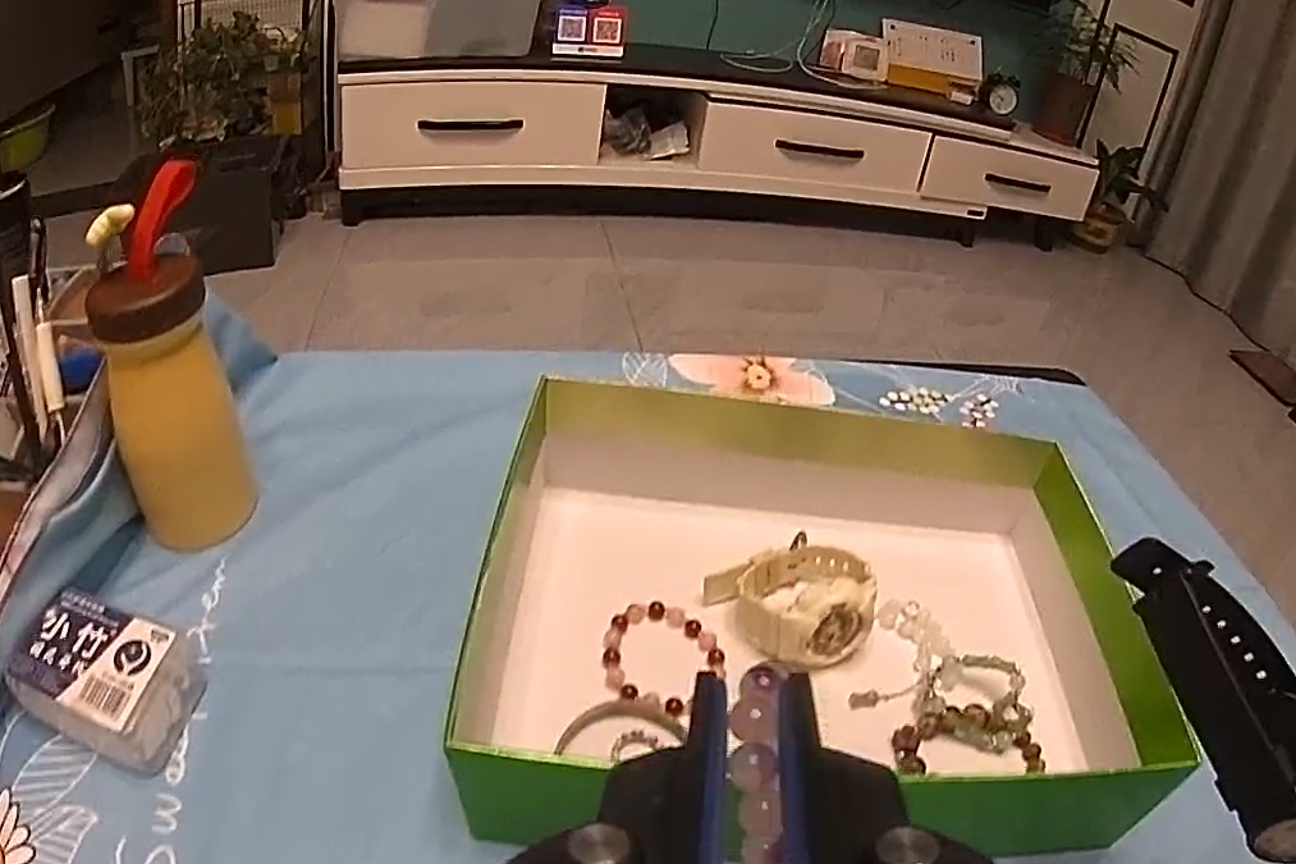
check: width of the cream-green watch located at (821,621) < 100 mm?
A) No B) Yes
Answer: B
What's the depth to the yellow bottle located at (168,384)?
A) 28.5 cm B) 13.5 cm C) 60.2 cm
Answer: A
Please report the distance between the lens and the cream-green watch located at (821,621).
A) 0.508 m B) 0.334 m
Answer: B
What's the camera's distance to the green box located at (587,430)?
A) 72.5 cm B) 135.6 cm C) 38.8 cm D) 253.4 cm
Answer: C
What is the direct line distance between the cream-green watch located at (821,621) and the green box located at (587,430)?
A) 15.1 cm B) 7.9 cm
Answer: A
